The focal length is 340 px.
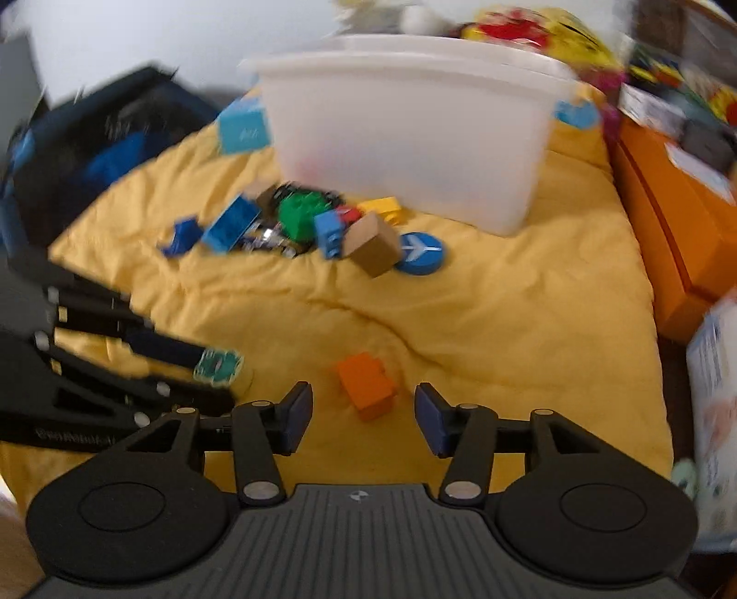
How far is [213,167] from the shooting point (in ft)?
1.170

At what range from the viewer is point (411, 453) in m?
0.151

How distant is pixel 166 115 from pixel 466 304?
110.6 cm

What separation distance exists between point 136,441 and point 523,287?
22.0 centimetres

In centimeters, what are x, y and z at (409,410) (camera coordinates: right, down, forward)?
(2.2, 4.9, 16.6)

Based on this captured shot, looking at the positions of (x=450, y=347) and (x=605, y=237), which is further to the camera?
(x=605, y=237)

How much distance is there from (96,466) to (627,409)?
9.00 inches

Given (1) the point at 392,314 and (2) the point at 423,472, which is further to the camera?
(1) the point at 392,314

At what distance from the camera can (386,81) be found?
19.6 centimetres

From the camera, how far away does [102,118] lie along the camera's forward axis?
0.418 metres

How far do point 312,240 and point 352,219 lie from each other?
0.113 feet

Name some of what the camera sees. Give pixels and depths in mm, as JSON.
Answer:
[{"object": "orange brick", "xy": [366, 385], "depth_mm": 164}]

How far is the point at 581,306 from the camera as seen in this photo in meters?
0.196

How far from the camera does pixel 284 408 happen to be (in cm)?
10.2

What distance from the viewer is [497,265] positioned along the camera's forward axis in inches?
9.01

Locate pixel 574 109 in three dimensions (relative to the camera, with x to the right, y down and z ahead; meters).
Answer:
(0.149, -0.144, 0.181)

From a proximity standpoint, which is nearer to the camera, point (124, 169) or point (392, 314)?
point (392, 314)

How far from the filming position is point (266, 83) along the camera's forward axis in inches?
9.25
